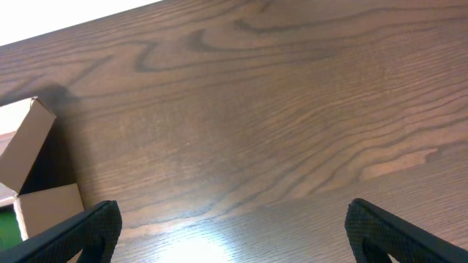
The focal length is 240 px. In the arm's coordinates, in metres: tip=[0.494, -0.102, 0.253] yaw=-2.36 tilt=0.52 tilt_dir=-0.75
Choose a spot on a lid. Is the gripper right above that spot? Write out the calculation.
Lid: at (26, 117)
Where the gripper would land: (236, 170)
Offset right in the picture ≈ -0.275 m
Offset up in the picture ≈ 0.070 m
Picture right, in the arm's axes = (cos(yaw), sin(yaw)) = (cos(-2.36), sin(-2.36)) = (-0.710, -0.704)
Picture up, in the arm's axes = (-sin(yaw), cos(yaw)) = (0.704, -0.710)
Move = offset right × picture right + offset up × picture up = -0.275 × (-0.710, -0.704) + 0.070 × (0.704, -0.710) = (0.245, 0.144) m
New position = tip + move = (0.494, -0.102) + (0.245, 0.144) = (0.739, 0.042) m
Distance to move = √(0.245² + 0.144²) = 0.284 m
Lined up (within 0.02 m)? 0.284 ≥ 0.02, so no
